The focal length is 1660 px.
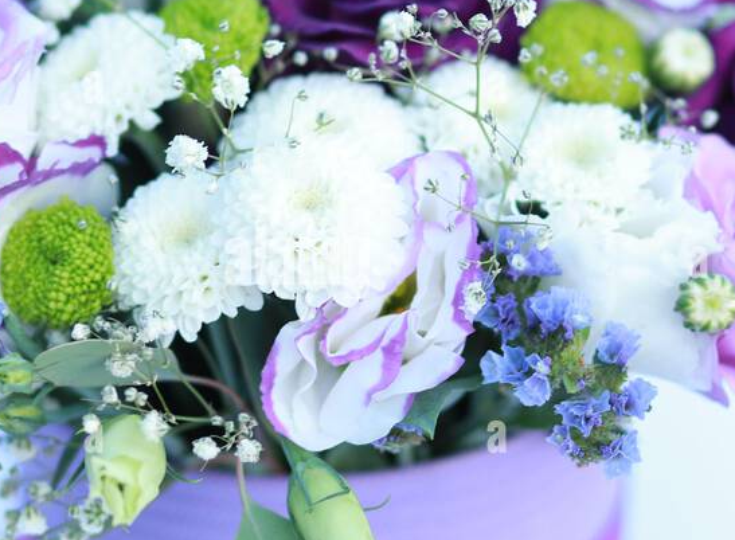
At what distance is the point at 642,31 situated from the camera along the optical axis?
1.96ft

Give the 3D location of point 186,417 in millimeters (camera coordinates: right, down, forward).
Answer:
(-58, 47, 524)

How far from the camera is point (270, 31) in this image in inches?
20.7

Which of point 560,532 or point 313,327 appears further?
point 560,532

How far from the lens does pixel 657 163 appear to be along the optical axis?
0.51 m

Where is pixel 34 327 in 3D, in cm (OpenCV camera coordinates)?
(-10, 2, 50)

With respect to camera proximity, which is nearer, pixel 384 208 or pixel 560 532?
pixel 384 208

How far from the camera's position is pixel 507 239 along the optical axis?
1.56ft

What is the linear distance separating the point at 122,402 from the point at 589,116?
17 cm

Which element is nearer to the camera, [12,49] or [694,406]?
[12,49]

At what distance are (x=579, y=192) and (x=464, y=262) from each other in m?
0.05

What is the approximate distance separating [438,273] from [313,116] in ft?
0.23

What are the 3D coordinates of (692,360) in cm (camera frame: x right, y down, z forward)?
(10, 3, 49)

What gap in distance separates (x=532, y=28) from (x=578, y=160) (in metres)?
0.07

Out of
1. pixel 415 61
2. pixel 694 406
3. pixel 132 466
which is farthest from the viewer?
pixel 694 406

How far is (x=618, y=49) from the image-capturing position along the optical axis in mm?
557

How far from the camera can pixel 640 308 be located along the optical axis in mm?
489

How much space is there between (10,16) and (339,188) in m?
0.12

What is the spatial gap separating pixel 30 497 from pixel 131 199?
0.10 metres

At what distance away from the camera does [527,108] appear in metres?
0.53

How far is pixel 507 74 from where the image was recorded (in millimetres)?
541

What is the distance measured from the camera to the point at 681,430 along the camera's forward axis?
2.96ft

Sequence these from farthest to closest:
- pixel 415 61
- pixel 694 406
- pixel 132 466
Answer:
pixel 694 406 > pixel 415 61 > pixel 132 466
